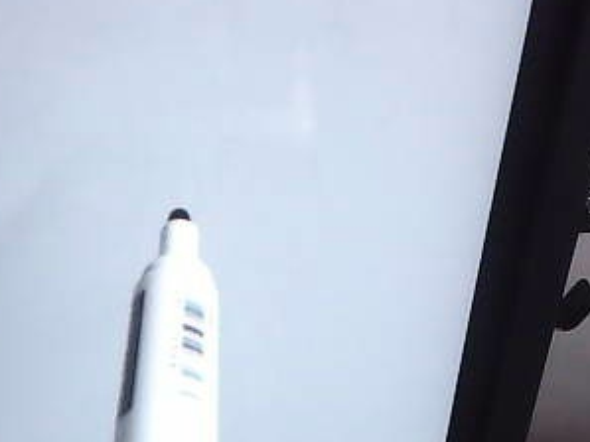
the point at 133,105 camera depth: 15.5 in
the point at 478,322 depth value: 17.6 in
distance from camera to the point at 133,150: 15.8 in
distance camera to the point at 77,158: 15.8 in
